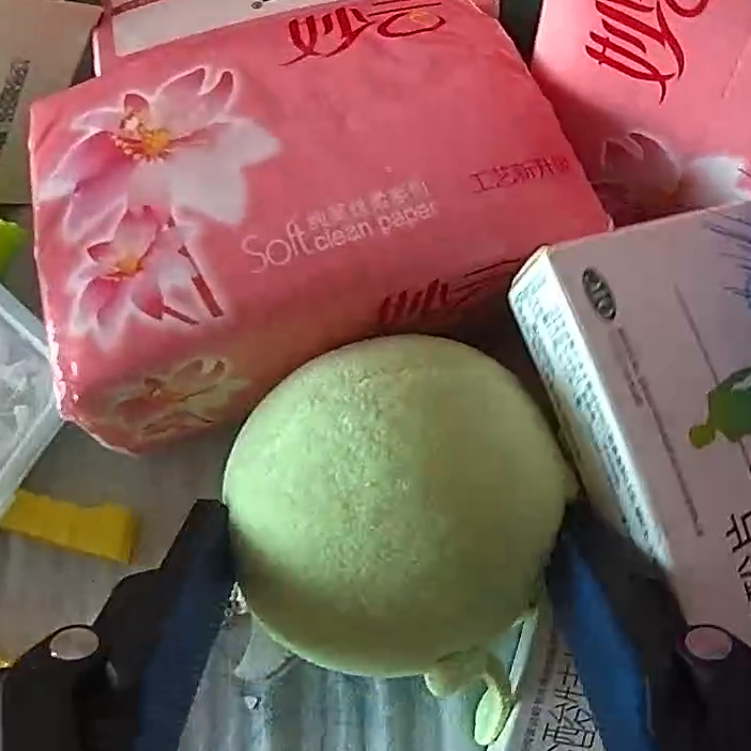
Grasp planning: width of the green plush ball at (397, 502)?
5.8 cm
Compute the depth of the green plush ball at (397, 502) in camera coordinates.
9.8 cm
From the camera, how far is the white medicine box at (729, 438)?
10.3 cm
